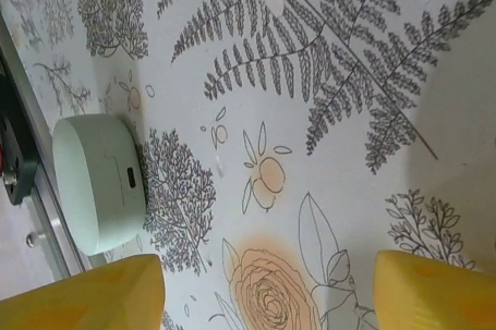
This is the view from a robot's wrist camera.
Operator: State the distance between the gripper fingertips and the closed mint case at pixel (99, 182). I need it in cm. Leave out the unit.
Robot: 9.9
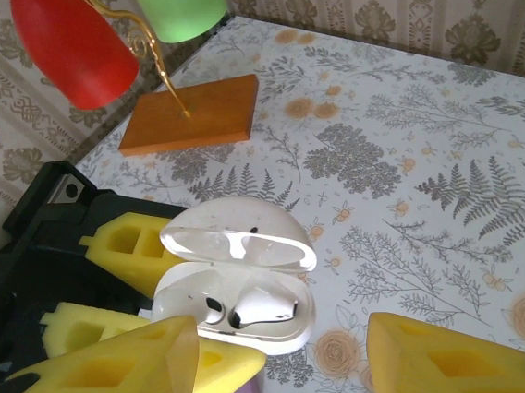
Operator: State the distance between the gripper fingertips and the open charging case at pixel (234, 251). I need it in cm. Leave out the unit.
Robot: 2.7
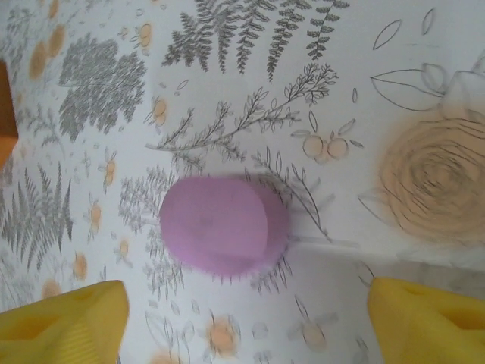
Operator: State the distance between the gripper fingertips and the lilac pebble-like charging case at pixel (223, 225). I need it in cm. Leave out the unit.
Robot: 3.0
